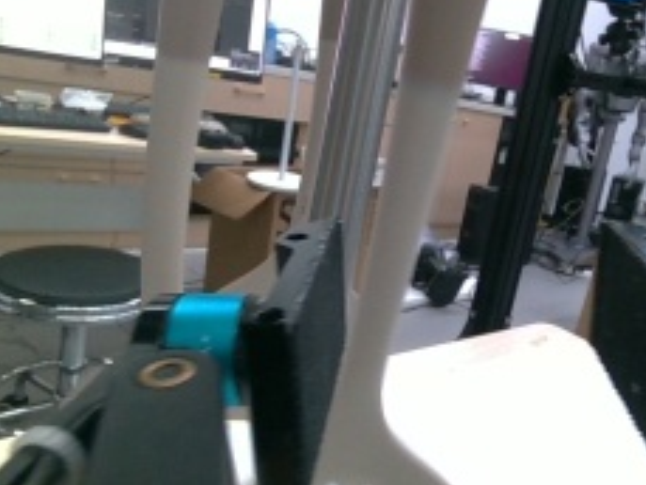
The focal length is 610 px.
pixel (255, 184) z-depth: 181 centimetres.
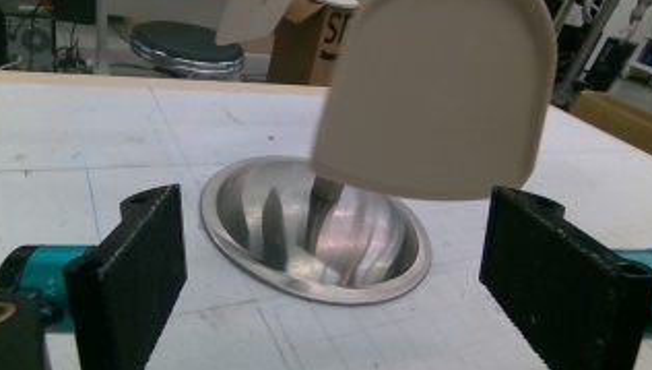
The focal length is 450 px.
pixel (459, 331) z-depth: 24 centimetres.
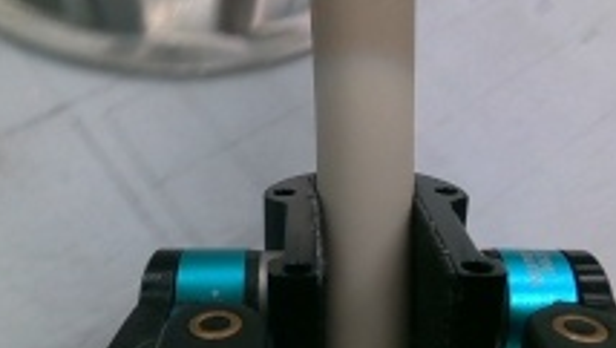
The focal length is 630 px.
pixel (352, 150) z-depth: 8 centimetres.
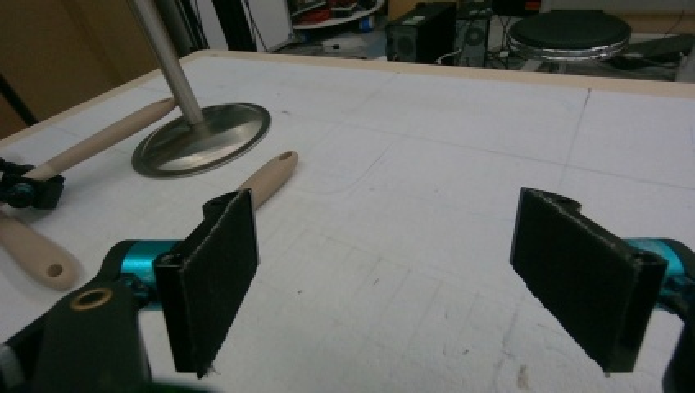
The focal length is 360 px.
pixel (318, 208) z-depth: 26 centimetres.
